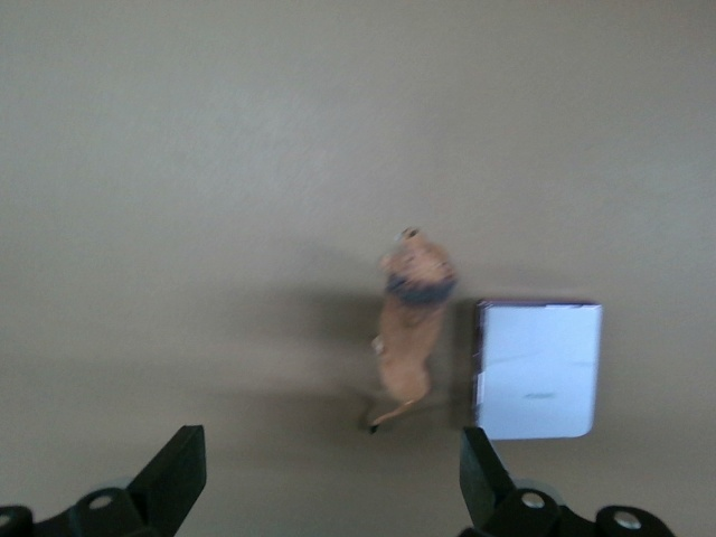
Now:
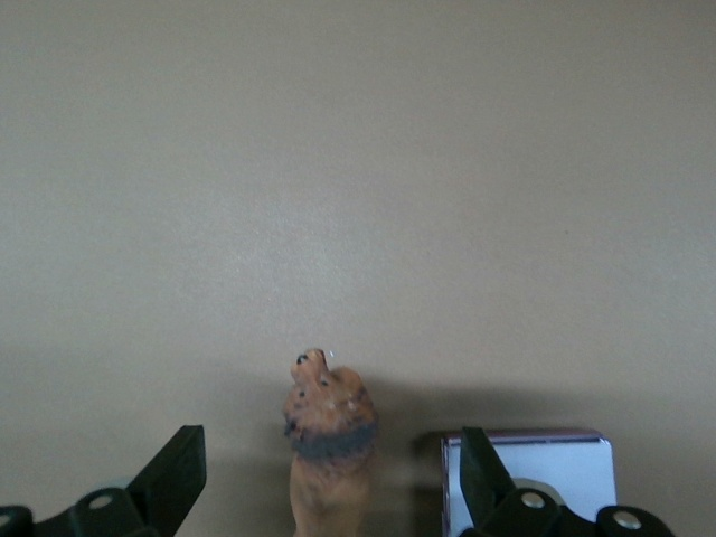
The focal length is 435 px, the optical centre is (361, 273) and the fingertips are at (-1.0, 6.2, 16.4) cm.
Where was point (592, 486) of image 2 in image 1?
[578, 337]
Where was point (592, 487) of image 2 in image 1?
[578, 338]
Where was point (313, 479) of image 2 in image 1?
[410, 319]
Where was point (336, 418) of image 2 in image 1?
[440, 274]
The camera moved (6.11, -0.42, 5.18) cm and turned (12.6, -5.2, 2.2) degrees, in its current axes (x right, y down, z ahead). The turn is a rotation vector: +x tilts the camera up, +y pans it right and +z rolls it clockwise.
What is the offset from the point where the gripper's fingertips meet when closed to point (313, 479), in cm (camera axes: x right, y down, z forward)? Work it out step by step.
Same point in image 1: (410, 319)
Lens distortion: small
Without the rotation = (410, 319) rotated by (-12.6, 5.2, -2.2) degrees = (458, 418)
Parallax in x = 458 - 313 = 145 px
Pixels from centre = 458 - 361 = 97 px
Depth = (focal length * move right - pixels from centre * move ahead) / parallax = (435 * 6.11 - 97 * 5.18) / 145 = (2657.85 - 502.46) / 145 = 2155.39 / 145 = 14.9 cm
Right of the camera = (x - centre x) * depth / focal length = (313 - 361) * 14.9 / 435 = -1.6 cm
Down from the camera = (y - centre y) * depth / focal length = (479 - 273) * 14.9 / 435 = 7.1 cm
From the fingertips = (right, down, depth) - fingertips = (-1.6, 7.1, 14.9) - (-1.0, 6.2, 16.4) = (-0.6, 0.9, -1.5) cm
Between the fingers? yes
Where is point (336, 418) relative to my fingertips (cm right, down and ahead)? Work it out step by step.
Same point in image 1: (440, 274)
Lens distortion: small
Without the rotation = (440, 274) rotated by (-12.6, 5.2, -2.2) degrees = (486, 368)
Parallax in x = 486 - 336 = 150 px
Pixels from centre = 486 - 361 = 125 px
Depth = (focal length * move right - pixels from centre * move ahead) / parallax = (435 * 6.11 - 125 * 5.18) / 150 = (2657.85 - 647.5) / 150 = 2010.35 / 150 = 13.4 cm
Right of the camera = (x - centre x) * depth / focal length = (336 - 361) * 13.4 / 435 = -0.8 cm
Down from the camera = (y - centre y) * depth / focal length = (418 - 273) * 13.4 / 435 = 4.5 cm
From the fingertips = (right, down, depth) - fingertips = (-0.8, 4.5, 13.4) - (-1.0, 6.2, 16.4) = (0.2, -1.7, -3.0) cm
Between the fingers? no
